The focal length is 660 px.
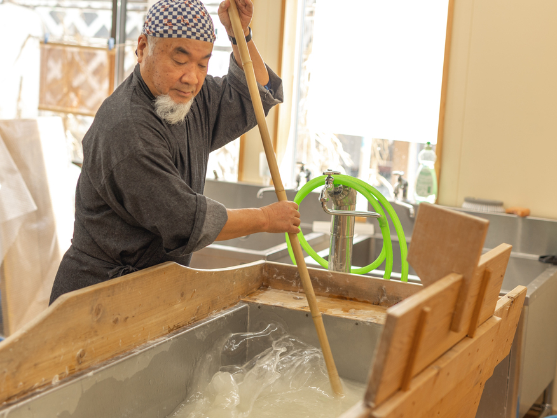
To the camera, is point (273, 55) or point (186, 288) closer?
point (186, 288)

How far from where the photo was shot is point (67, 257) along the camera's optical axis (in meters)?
1.66

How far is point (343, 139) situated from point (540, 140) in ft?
3.00

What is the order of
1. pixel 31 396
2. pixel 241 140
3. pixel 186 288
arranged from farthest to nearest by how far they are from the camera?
1. pixel 241 140
2. pixel 186 288
3. pixel 31 396

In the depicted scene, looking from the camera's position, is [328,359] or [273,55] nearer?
[328,359]

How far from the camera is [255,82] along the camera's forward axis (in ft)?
5.47

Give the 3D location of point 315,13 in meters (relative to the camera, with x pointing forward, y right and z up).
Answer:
(3.25, 0.18, 0.96)

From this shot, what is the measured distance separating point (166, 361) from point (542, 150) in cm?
206

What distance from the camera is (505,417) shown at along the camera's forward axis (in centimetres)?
221

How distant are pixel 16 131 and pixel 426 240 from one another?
2.33 m

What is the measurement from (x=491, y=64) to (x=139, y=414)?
7.30 ft

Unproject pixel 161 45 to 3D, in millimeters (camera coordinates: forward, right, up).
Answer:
(1546, -277, 386)

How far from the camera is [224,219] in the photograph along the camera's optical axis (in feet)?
4.90

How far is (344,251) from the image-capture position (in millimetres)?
1950

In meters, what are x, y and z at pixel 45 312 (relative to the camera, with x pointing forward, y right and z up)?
(1.11, -0.39, -0.18)

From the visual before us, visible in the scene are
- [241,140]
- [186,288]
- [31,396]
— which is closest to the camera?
[31,396]

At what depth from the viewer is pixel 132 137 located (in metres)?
1.44

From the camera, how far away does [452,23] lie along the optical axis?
293 centimetres

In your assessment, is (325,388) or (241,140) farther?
(241,140)

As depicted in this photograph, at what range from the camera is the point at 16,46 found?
4045 mm

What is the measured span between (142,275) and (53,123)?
2.02 m

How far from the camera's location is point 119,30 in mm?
3710

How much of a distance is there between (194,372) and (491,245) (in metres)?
1.73
